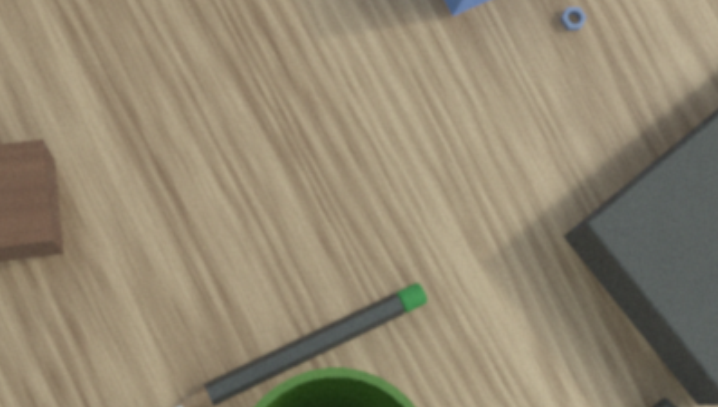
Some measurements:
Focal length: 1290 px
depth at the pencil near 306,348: 52.7 centimetres
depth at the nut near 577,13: 56.9 centimetres
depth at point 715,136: 52.8 centimetres
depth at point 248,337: 53.4 centimetres
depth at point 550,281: 55.1 centimetres
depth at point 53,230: 50.1 centimetres
